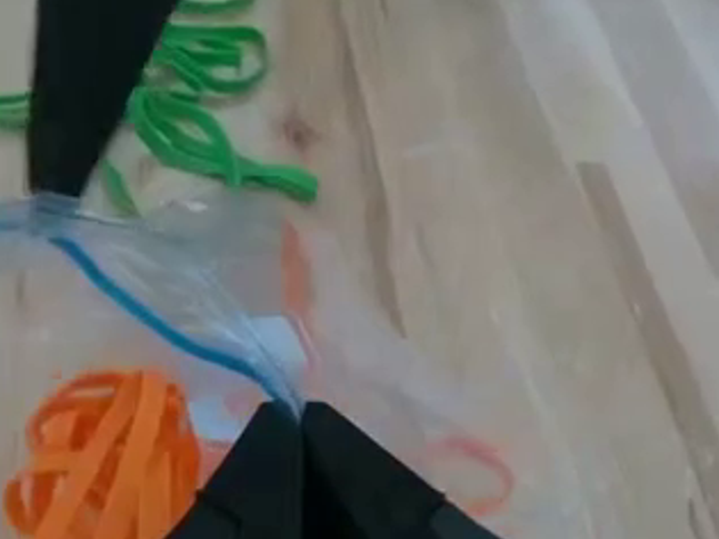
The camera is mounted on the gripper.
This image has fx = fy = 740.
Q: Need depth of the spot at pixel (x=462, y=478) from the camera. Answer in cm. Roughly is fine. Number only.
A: 24
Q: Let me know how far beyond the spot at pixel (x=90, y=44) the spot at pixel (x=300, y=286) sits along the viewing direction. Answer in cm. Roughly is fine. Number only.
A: 13
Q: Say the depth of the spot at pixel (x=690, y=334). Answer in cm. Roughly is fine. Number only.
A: 30
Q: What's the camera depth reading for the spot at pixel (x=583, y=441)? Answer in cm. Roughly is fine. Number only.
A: 26
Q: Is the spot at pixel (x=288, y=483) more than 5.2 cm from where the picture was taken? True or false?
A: True
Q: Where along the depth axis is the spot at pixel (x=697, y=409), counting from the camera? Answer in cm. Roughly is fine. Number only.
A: 28
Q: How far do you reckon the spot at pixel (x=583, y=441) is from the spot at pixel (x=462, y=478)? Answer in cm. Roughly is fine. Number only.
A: 5
